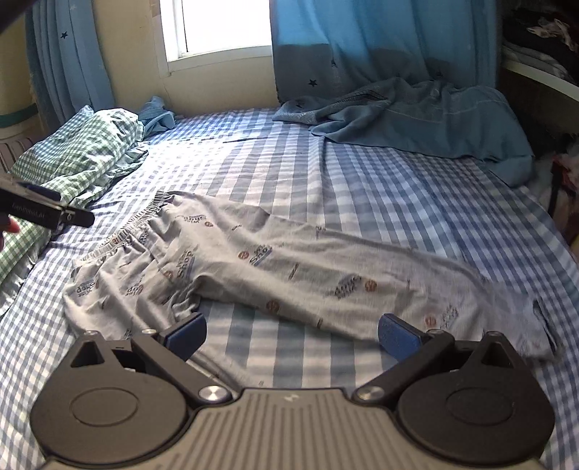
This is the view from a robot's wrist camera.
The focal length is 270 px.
<question>Could you tell me how far apart the pants at x=289, y=274 and the bedsheet at x=398, y=188 really are in millimeters? No need to be exact. Return JSON.</question>
<answer>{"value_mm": 325}</answer>
<question>I need to know if the bedsheet at x=398, y=188 is closer than 1100 millimeters to the camera. Return JSON.</question>
<answer>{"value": true}</answer>
<question>Depth to the pants at x=289, y=274, please. Answer in millimeters. No need to be exact. Return JSON.</question>
<answer>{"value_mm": 380}</answer>
<question>How far back is the curtain at x=362, y=43 relative to the point at x=366, y=154, as seen by the camera in millimeters? No need to be exact. Return JSON.</question>
<answer>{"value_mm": 128}</answer>
<question>900 millimeters — is the quilt at x=83, y=152 closer than that to the camera? Return JSON.</question>
<answer>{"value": true}</answer>
<question>Does the camera see the point at x=105, y=444 at a greater distance than the point at x=74, y=199? Return JSON.</question>
<answer>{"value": false}</answer>
